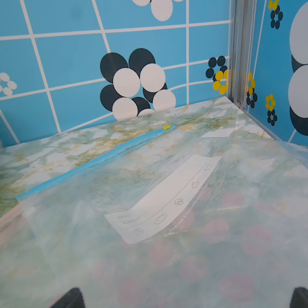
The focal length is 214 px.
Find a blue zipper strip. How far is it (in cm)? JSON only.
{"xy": [96, 161], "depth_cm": 35.4}
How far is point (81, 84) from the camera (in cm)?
44.2
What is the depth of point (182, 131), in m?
0.409
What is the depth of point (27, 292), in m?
0.211
